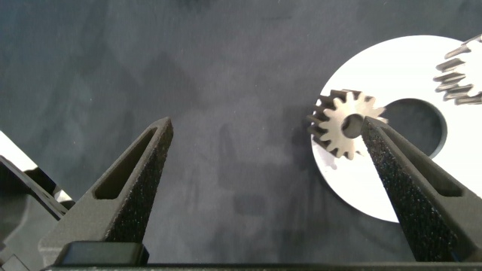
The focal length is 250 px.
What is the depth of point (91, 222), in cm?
6.9
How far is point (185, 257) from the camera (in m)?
0.245
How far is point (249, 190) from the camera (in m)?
0.223
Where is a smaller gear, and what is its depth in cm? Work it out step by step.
Position in the image: (342, 108)
Edge pixels: (327, 149), (363, 93)
Apparent span = sqrt((363 - 327)**2 + (149 - 93)**2) = 67 px
Real span ~ 4.2 cm
Depth = focal length * real span / apparent span = 250 * 4.2 / 67 = 15.7 cm
